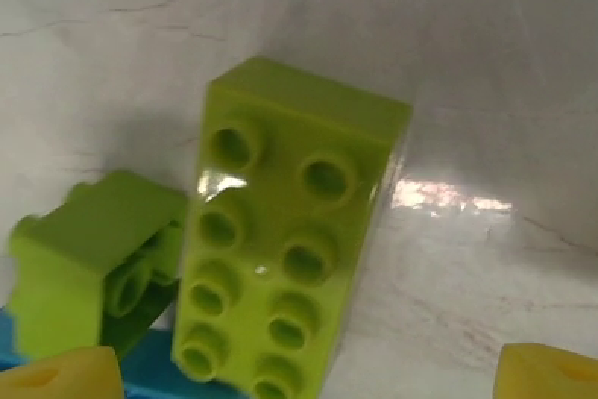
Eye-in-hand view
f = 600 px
Moving the center of a region of interest from the lime oblong brick @ (292, 232) over to the small lime brick @ (91, 263), is the horizontal move to the right or left?
left
To tow the lime oblong brick @ (292, 232) farther from the small lime brick @ (91, 263), which way should the robot drag it, left or right?
right
